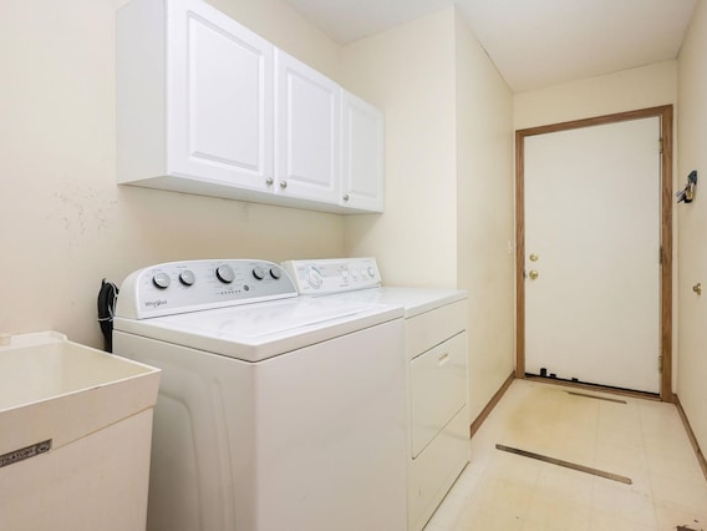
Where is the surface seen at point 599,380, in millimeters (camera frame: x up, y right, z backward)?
(-892, 1904, -2955)

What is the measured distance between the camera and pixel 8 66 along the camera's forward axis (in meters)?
1.09

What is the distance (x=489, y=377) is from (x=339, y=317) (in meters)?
1.87

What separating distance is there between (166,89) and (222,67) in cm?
24

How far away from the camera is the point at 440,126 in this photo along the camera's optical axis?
208 cm

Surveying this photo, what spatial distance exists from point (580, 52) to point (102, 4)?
273 cm

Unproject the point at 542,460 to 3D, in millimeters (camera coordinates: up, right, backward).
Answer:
(-998, 966, -1956)

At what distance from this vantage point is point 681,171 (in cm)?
254

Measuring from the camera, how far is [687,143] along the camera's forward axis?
2314 millimetres

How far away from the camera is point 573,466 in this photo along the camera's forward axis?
6.20ft

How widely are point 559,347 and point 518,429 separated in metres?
1.09

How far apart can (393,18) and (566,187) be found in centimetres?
190

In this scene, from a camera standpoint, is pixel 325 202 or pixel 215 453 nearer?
pixel 215 453

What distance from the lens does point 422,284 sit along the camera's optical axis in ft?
6.96

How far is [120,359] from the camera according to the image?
93cm

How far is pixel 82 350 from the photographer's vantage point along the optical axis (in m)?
1.01

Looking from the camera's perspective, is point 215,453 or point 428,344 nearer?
point 215,453

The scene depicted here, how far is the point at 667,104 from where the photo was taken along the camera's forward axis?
2682 mm

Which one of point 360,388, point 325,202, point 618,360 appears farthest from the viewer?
point 618,360

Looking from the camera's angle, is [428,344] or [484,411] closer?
[428,344]

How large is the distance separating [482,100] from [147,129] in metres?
2.02

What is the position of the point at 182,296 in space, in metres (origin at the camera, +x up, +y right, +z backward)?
(-0.10, -0.55, -1.24)

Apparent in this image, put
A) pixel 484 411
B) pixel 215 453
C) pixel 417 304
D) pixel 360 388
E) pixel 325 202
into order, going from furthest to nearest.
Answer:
pixel 484 411, pixel 325 202, pixel 417 304, pixel 360 388, pixel 215 453
